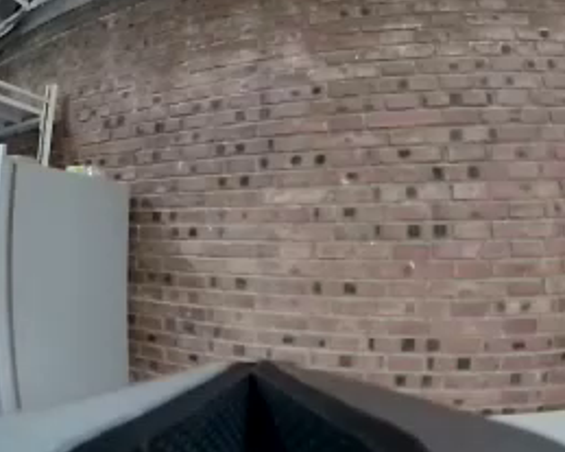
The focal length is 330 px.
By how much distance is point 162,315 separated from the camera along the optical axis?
46.40 inches

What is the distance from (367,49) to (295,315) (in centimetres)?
92.1

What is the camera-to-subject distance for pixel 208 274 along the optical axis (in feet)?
3.732

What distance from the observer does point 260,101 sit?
1.100 m

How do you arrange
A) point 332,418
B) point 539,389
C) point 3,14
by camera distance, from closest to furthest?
point 332,418 → point 539,389 → point 3,14

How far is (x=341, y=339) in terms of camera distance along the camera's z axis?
3.365 feet

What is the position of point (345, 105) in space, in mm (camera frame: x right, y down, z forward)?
(210, -391, 1031)

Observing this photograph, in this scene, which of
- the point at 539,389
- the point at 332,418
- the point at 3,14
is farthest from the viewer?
the point at 3,14

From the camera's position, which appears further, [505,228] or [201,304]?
[201,304]

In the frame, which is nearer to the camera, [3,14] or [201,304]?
[201,304]

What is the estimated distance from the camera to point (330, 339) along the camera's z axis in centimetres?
103.3

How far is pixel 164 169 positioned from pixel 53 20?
4.107 feet

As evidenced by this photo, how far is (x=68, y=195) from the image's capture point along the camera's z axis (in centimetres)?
86.9

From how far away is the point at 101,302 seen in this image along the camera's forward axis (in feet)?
3.329

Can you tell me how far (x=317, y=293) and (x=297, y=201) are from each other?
0.988ft

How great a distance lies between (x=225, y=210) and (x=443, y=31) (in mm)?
971

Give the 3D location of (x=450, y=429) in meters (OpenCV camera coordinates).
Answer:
(0.044, 0.054, 0.076)

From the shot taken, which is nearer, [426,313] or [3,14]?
[426,313]

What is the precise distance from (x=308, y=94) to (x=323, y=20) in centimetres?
29.4

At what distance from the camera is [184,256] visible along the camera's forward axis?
3.807ft

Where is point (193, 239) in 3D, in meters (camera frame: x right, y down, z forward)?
(-0.319, 0.049, 1.154)

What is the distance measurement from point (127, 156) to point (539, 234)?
1492mm

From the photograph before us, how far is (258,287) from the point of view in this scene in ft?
3.586
